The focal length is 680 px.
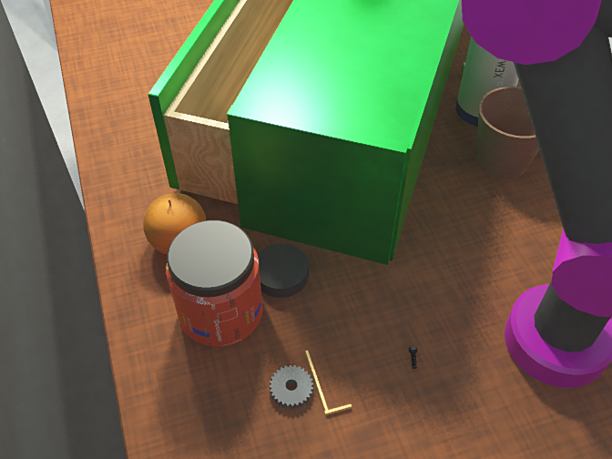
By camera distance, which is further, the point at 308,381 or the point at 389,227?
the point at 389,227

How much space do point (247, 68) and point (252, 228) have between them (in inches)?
9.74

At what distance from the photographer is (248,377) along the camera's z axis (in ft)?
2.173

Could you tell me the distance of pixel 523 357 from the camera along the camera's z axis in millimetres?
654

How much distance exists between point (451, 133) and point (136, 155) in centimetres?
40.2

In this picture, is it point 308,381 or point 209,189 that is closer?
point 308,381

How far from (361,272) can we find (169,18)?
0.544 meters

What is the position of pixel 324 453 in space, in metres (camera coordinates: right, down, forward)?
(0.017, 0.202, 0.616)

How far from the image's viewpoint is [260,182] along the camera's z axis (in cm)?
70.7

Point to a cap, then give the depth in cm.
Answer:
(282, 270), 72.1 cm

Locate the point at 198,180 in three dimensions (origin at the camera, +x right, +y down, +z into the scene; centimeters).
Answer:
(-12.2, -5.6, 77.3)

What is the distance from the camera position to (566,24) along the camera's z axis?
0.393 m

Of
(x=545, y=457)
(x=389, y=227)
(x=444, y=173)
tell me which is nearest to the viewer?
(x=545, y=457)

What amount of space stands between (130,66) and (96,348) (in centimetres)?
55.1

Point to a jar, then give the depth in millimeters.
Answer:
[215,282], 606 millimeters

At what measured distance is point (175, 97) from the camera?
0.723 metres

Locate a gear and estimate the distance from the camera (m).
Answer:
[295, 394], 0.642 m

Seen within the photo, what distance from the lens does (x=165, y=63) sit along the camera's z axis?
3.173 feet

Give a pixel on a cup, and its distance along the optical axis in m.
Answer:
(502,147), 0.776 m

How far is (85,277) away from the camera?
133.5cm

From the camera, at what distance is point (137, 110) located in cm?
90.4
